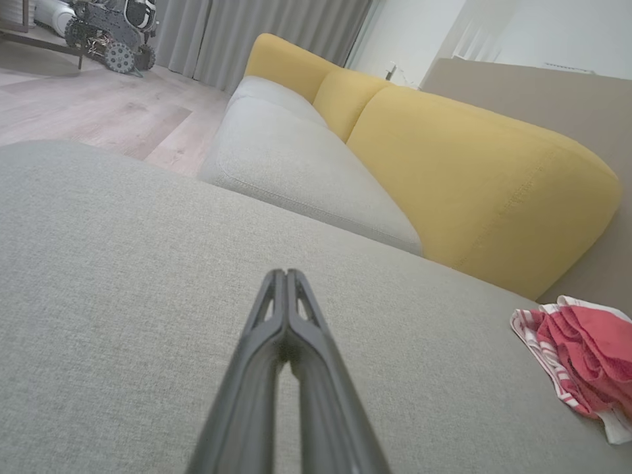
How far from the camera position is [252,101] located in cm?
141.8

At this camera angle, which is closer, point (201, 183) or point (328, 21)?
point (201, 183)

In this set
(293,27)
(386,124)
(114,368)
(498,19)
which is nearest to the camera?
(114,368)

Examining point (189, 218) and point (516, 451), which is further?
point (189, 218)

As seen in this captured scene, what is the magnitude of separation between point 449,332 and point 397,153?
2.974 ft

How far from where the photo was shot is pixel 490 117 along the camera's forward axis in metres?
0.923

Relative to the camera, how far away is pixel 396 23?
243.5 centimetres

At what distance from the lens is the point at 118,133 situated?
137.6 centimetres

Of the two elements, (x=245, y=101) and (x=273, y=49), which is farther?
(x=273, y=49)

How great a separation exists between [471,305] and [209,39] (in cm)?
354.9

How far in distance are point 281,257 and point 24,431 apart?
26.3 centimetres

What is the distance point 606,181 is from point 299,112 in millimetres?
1330

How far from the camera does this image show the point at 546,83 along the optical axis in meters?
1.121

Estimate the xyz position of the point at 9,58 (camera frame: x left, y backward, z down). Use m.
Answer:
(1.644, -1.548, -0.970)

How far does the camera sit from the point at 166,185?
414mm

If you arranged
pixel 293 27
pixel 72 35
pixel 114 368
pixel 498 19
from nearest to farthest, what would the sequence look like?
pixel 114 368, pixel 498 19, pixel 72 35, pixel 293 27

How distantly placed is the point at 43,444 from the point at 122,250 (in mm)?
161

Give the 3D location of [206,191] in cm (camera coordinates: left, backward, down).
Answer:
(15.8, -45.4, -6.5)

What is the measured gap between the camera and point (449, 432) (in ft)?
0.884

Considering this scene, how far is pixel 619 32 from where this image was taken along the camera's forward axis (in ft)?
4.007

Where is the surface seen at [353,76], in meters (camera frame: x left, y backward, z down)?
(-0.220, -2.006, -0.966)

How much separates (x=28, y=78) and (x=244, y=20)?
2209 millimetres

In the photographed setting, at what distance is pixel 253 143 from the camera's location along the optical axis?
2.723 ft
